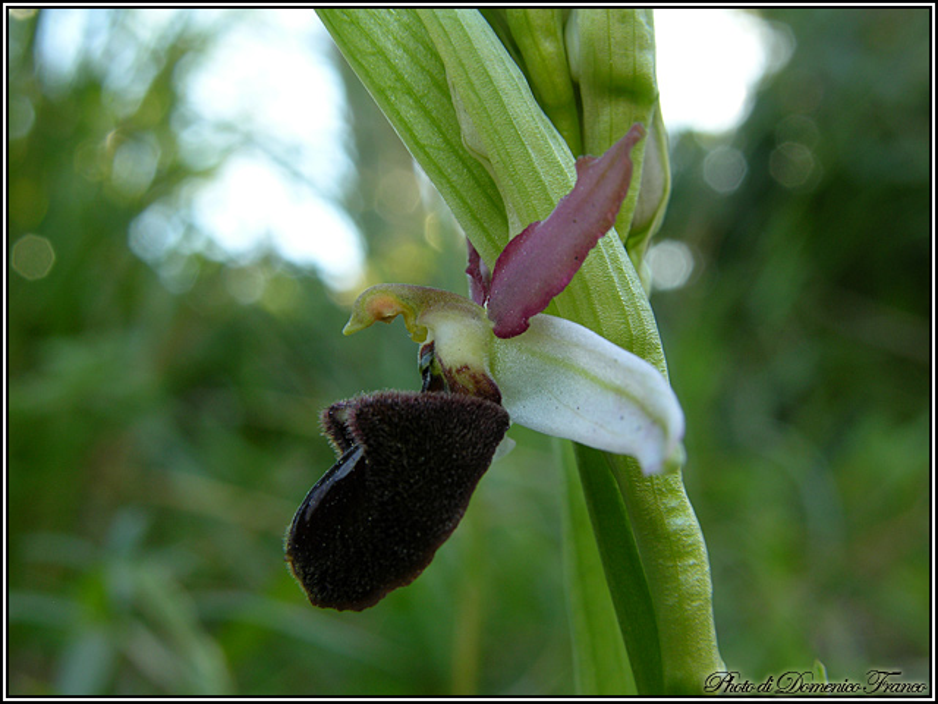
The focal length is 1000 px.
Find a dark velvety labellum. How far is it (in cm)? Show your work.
Pixel: (389, 492)
Edges: (309, 600), (465, 398)
Apparent span = sqrt((465 - 309)**2 + (600 - 398)**2) = 255 px
Physical span ~ 1.1 cm
Depth = focal length * physical span / apparent span = 1000 * 1.1 / 255 = 4.3 cm
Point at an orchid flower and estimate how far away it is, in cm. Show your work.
Pixel: (475, 401)
Edges: (304, 585), (642, 128)
Apparent span = sqrt((642 - 304)**2 + (585 - 128)**2) = 568 px
Physical span ~ 2.5 cm
Depth = focal length * physical span / apparent span = 1000 * 2.5 / 568 = 4.4 cm
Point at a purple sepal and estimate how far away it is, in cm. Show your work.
Pixel: (559, 239)
Edges: (494, 330), (644, 129)
Apparent span = sqrt((644 - 494)**2 + (330 - 129)**2) = 251 px
Physical span ~ 1.1 cm
Depth = focal length * physical span / apparent span = 1000 * 1.1 / 251 = 4.4 cm
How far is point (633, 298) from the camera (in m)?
0.047
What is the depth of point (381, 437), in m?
0.045
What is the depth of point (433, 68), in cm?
5.1
